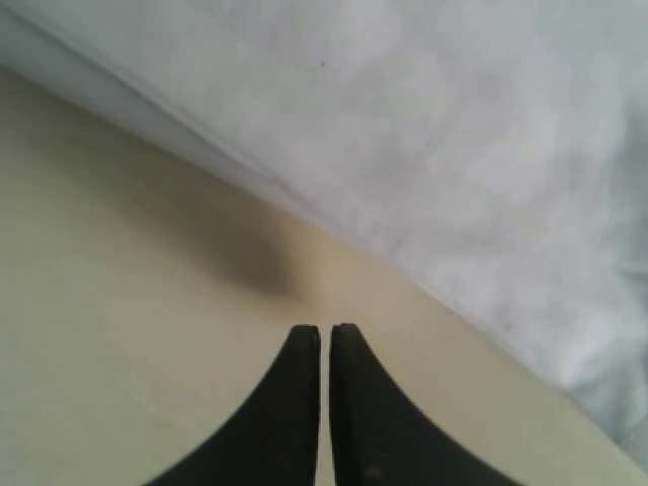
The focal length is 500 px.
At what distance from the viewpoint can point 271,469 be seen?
0.063 meters

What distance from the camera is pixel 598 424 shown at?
0.137m

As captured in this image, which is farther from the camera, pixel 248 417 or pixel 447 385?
pixel 447 385

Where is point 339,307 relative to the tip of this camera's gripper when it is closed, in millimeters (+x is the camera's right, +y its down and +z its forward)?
(4, -10, 24)

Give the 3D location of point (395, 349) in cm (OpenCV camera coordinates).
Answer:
(2.1, 3.6, 14.4)

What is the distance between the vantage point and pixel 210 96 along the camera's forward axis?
4.89 inches

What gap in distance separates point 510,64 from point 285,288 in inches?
3.26

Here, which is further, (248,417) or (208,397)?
(208,397)

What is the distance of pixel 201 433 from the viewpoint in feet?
0.539

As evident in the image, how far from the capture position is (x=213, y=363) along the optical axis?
0.513 ft

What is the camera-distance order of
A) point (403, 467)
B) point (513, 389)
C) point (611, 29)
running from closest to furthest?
point (403, 467), point (611, 29), point (513, 389)

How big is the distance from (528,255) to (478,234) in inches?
0.54

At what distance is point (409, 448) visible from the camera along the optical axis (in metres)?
0.069

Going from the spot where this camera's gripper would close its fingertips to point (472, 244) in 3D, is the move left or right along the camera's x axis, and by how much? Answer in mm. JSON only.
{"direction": "right", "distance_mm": 38}

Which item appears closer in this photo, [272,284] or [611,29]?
[611,29]

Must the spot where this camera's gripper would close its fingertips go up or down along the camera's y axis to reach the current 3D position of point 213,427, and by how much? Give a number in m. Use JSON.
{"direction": "down", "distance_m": 0.032}

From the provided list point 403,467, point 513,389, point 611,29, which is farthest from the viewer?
point 513,389

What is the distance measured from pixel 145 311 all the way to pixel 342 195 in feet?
0.245

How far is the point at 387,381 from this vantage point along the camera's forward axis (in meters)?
0.090

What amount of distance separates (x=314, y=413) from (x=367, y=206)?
0.181 feet

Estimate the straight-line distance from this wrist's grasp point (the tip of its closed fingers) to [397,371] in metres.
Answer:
0.033

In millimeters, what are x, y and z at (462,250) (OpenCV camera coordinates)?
(37, 7, 133)

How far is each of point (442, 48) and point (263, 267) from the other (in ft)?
0.249

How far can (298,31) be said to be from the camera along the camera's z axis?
0.374ft

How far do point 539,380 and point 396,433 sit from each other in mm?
82

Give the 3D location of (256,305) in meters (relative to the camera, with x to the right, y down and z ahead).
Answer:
(-0.019, 0.024, 0.149)

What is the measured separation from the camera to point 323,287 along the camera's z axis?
144 millimetres
